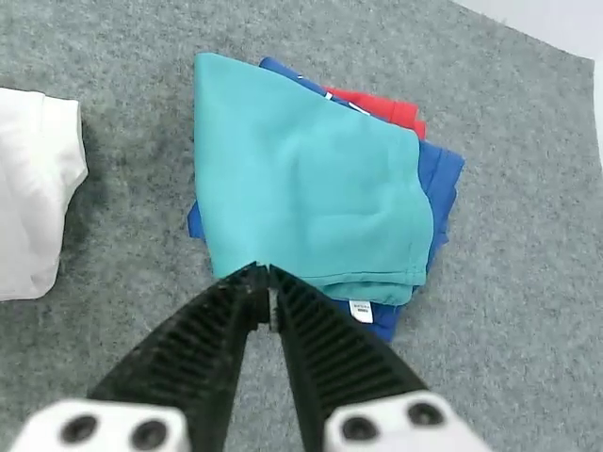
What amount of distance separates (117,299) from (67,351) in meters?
0.037

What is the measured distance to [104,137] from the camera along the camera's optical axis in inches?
10.99

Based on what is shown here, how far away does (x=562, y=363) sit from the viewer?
0.345 metres

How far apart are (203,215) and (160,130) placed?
90mm

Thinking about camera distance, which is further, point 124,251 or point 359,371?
point 124,251

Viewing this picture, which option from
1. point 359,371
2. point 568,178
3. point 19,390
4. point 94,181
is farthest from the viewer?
point 568,178

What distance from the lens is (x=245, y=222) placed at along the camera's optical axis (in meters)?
0.231

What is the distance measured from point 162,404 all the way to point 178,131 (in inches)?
9.55

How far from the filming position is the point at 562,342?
1.151 feet

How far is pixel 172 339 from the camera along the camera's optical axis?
0.098 meters

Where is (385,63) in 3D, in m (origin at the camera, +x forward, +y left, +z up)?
(0.368, -0.077, 0.133)

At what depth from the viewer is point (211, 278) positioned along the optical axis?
0.897 ft

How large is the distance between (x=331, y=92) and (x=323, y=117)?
0.167 ft

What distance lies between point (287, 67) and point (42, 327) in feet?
0.798

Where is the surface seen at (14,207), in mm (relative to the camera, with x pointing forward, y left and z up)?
(242, 159, 7)

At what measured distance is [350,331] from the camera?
10.1cm

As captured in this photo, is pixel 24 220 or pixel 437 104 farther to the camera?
pixel 437 104

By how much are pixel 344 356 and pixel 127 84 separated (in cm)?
26.6

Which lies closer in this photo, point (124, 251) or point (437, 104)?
point (124, 251)

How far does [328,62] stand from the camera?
1.144ft

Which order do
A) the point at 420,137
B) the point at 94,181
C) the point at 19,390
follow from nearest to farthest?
1. the point at 19,390
2. the point at 94,181
3. the point at 420,137

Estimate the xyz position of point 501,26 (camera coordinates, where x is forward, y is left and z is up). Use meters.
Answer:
(0.429, -0.206, 0.192)

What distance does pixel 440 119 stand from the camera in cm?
37.2
